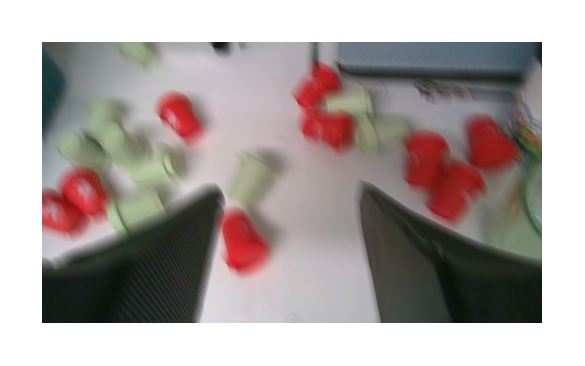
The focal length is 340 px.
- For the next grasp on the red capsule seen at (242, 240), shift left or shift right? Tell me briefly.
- Should be left.
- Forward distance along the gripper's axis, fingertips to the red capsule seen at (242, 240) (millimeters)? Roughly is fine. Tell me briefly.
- Looks like 36 millimeters.
